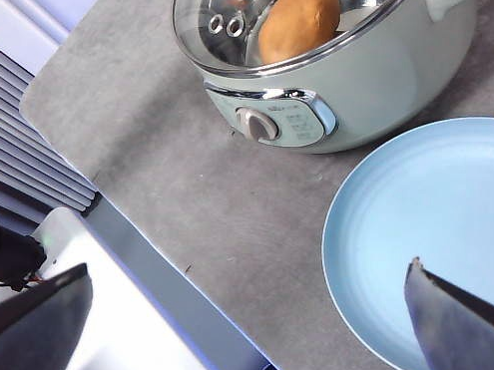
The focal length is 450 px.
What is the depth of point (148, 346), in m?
0.441
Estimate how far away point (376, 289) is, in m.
0.351
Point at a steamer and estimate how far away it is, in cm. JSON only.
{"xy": [342, 69], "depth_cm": 32.0}
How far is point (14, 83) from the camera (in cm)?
139.2
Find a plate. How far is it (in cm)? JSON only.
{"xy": [462, 240], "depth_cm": 33.6}
